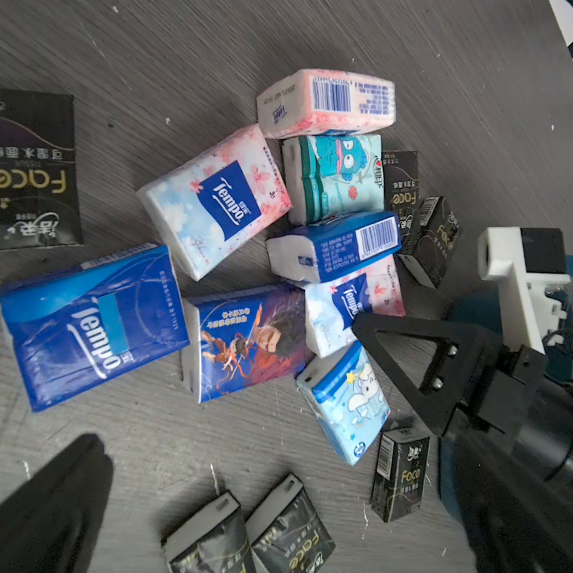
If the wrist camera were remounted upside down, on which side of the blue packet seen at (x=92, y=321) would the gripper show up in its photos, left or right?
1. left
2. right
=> 1
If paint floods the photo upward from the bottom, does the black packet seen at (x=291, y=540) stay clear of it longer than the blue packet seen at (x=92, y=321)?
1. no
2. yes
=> 1
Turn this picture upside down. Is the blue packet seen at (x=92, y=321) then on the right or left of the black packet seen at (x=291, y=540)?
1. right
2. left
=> 1
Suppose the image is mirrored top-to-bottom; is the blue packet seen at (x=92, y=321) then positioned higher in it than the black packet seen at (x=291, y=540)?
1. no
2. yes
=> 1
